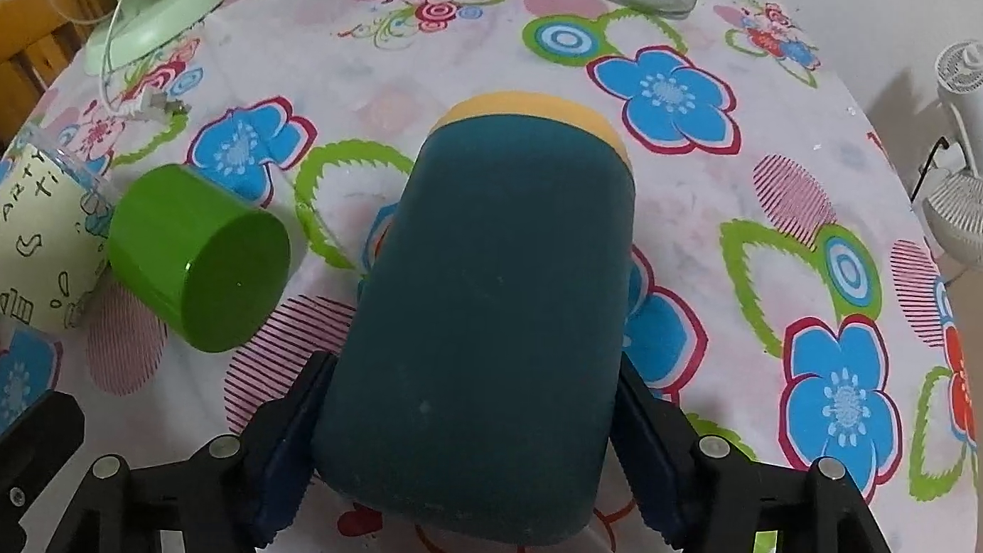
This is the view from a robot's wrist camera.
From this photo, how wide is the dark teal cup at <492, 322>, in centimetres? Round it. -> About 6 centimetres, judging by the image.
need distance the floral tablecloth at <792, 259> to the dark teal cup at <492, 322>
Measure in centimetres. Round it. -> It comes to 15 centimetres.
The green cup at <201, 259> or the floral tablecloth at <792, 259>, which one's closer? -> The green cup is closer.
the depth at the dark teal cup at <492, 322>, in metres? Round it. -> Estimated at 0.08 metres.
